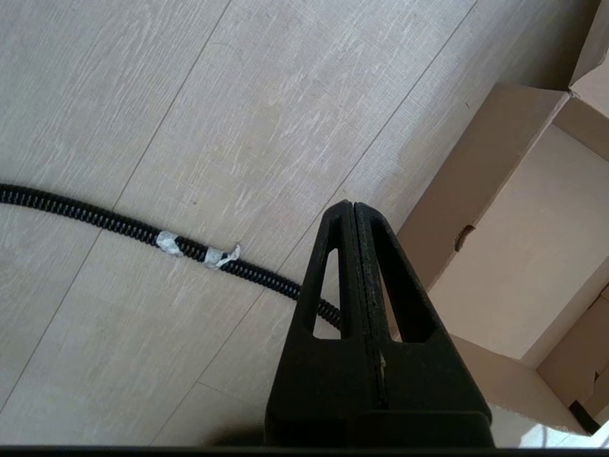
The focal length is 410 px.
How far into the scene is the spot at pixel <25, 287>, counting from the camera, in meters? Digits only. 0.52
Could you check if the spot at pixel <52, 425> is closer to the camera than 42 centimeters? No
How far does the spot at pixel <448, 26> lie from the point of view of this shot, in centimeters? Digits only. 43
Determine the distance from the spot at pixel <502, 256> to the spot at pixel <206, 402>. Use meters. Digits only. 0.47
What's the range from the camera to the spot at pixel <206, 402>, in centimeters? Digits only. 61
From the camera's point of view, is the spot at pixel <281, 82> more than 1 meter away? No
